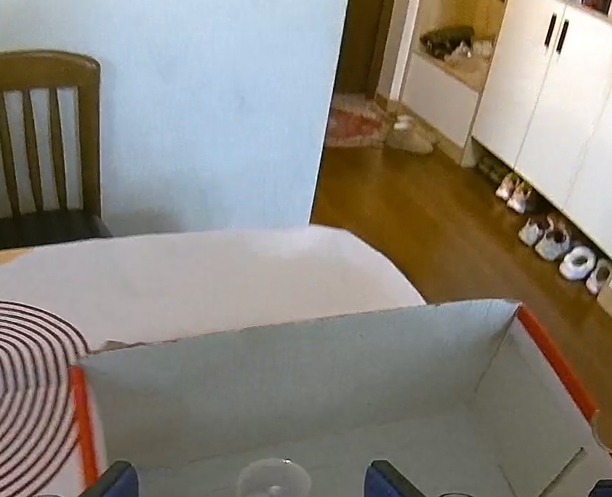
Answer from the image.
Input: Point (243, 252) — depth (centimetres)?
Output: about 51.5 centimetres
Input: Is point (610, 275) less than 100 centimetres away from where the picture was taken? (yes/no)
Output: no
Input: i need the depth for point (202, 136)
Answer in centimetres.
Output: about 120.0 centimetres
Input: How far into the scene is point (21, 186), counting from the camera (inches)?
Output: about 41.5 inches
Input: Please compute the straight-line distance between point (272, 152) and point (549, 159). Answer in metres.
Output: about 1.368 metres
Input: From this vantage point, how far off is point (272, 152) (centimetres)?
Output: about 130.3 centimetres
